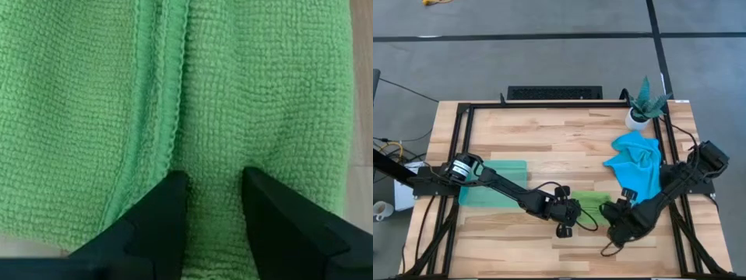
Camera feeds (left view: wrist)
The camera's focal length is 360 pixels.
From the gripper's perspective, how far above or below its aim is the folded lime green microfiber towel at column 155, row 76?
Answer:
3cm up
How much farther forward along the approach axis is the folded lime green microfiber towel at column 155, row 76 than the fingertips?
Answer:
1cm
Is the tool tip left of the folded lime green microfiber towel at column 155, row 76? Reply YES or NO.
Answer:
NO
